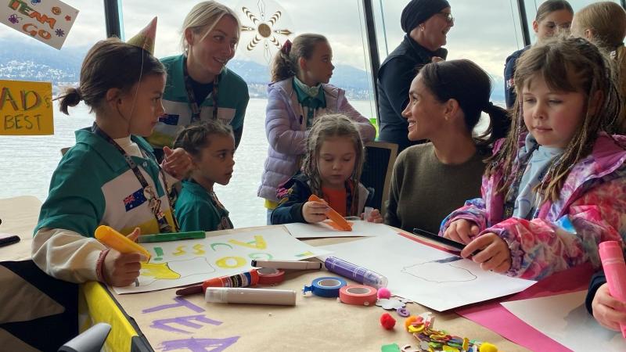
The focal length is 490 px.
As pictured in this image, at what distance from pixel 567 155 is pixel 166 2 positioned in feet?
8.10

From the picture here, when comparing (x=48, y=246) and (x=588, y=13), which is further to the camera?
(x=588, y=13)

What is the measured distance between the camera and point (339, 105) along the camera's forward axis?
2354 mm

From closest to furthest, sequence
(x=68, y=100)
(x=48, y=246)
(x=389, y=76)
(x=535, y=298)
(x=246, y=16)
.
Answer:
1. (x=535, y=298)
2. (x=48, y=246)
3. (x=68, y=100)
4. (x=389, y=76)
5. (x=246, y=16)

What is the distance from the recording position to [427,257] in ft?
3.15

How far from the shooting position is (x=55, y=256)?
88cm

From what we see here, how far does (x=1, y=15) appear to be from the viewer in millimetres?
1432

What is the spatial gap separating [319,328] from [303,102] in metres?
1.68

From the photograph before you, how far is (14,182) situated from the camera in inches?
103

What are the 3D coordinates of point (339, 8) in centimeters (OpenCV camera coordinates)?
(19, -121, 354)

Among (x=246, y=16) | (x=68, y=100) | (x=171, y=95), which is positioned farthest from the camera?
(x=246, y=16)

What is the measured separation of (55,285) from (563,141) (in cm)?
105

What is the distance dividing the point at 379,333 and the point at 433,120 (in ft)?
3.19

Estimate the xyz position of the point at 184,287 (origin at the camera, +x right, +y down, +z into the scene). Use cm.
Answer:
(-21, 18, 81)

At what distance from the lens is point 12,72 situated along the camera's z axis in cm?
250

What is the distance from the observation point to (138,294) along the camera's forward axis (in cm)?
78

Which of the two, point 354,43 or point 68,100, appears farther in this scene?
point 354,43

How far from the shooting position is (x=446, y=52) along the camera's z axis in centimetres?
247

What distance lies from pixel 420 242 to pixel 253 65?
1.89m

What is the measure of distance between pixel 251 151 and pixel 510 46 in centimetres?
253

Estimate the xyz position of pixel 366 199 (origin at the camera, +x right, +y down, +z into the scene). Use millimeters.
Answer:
(199, 89, 1818)

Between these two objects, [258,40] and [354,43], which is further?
[354,43]

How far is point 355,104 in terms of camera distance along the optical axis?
363 centimetres
